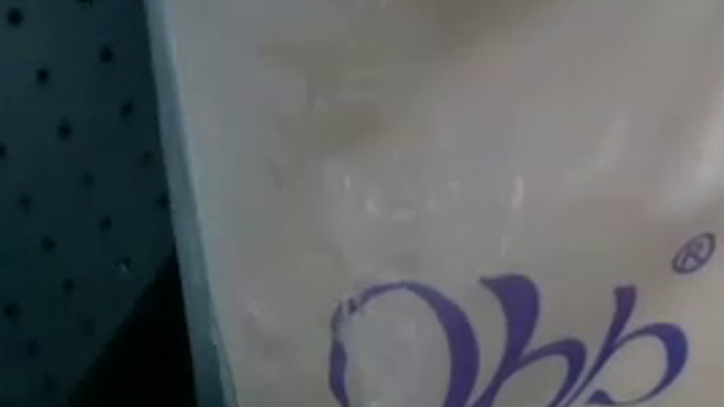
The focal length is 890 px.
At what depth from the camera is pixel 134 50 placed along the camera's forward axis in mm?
379

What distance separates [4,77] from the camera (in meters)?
0.364

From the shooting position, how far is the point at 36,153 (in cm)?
38.6

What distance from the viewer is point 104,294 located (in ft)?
1.438

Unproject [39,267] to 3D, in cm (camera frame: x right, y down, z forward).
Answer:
(-14.1, 2.8, 41.7)

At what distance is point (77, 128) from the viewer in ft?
1.273

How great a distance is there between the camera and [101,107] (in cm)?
38.7

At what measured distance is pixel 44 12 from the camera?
356 mm

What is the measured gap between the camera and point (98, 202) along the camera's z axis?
0.411 metres

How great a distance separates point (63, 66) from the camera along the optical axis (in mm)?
371
